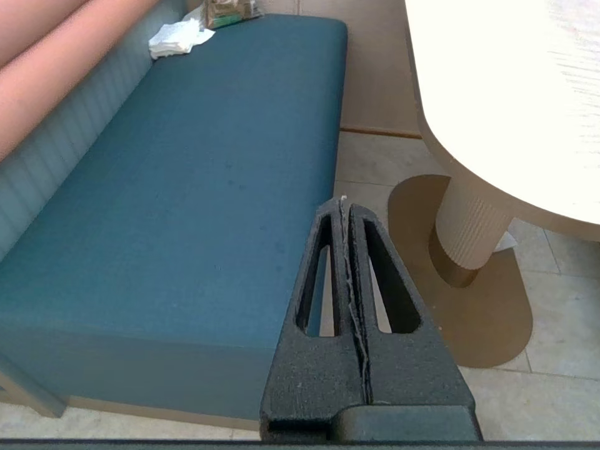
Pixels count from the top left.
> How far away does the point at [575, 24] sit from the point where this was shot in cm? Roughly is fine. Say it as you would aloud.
sixty-six centimetres
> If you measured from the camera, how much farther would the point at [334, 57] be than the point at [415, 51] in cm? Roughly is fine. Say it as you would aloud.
sixty-nine centimetres
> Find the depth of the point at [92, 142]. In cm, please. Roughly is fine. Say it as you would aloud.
ninety-one centimetres
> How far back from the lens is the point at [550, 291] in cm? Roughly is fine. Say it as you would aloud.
one hundred thirty centimetres
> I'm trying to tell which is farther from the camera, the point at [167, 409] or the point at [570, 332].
the point at [570, 332]
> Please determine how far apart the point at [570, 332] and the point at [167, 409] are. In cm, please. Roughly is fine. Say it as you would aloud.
one hundred fourteen centimetres
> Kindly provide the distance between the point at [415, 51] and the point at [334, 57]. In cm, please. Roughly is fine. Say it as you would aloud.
seventy-five centimetres
